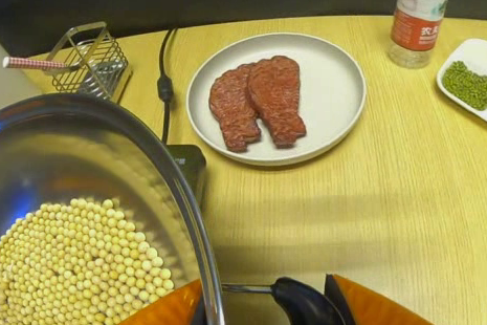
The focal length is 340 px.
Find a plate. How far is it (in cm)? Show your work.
Pixel: (330, 71)
Endpoints: (186, 99), (364, 99)
Apparent span = 364 - 186 = 178 px
True span ≈ 20.8 cm
Distance = focal length * true span / apparent span = 340 * 20.8 / 178 = 39.7 cm
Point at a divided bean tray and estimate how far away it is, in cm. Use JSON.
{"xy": [484, 56], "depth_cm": 37.8}
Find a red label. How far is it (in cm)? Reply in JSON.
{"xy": [414, 35], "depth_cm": 35.8}
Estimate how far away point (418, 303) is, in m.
0.237
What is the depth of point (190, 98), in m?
0.384
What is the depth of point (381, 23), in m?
0.477
